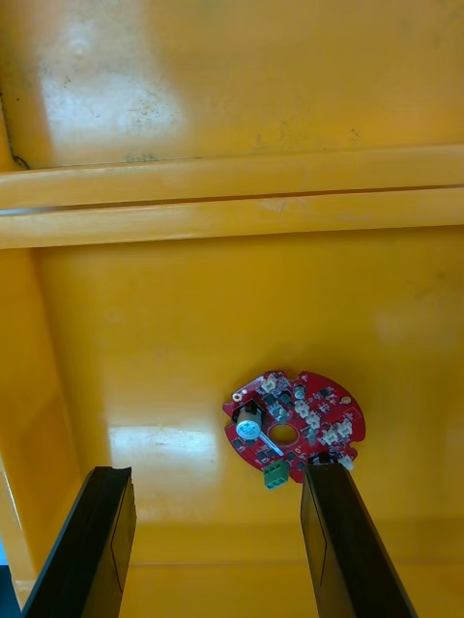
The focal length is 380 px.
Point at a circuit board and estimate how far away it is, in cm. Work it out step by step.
Location: (295, 426)
Endpoints: (230, 442), (359, 407)
Apparent size = √((359 - 230)² + (442 - 407)²) = 134 px
Physical size ≈ 9.0 cm
Depth = focal length · physical size / apparent size = 380 · 9.0 / 134 = 25.5 cm
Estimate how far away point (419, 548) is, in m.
0.293
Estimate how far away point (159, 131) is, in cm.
21.0
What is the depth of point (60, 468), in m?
0.257
